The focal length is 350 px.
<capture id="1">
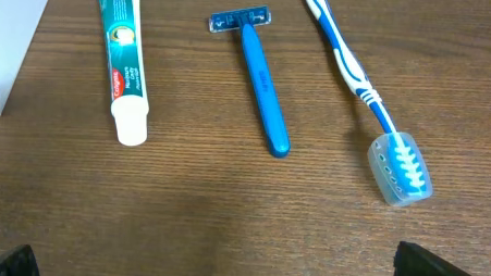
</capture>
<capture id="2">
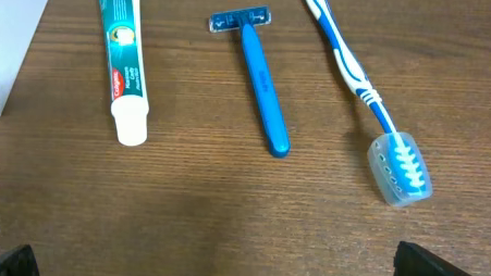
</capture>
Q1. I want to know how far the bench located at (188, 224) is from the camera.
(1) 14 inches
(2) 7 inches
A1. 2

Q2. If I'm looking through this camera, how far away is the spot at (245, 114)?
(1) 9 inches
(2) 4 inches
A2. 1

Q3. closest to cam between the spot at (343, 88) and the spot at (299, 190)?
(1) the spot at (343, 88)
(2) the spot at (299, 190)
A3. 2

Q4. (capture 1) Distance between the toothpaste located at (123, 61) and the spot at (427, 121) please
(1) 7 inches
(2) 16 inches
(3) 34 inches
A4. 1

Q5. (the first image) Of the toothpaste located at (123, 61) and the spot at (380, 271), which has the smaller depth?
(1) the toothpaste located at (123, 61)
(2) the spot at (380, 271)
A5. 2

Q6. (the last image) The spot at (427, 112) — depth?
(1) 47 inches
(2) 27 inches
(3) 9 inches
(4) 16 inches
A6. 3

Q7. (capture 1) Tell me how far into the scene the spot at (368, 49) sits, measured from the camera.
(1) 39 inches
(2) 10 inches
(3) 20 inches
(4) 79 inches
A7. 2

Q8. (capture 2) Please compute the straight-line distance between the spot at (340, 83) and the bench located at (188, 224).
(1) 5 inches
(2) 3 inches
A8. 1

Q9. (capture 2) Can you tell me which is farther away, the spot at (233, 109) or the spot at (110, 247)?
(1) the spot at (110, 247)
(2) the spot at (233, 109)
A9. 2

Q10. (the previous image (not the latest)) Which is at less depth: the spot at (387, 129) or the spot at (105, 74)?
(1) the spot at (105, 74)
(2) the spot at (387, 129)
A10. 2

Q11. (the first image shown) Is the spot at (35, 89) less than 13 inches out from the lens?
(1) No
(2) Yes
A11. 2

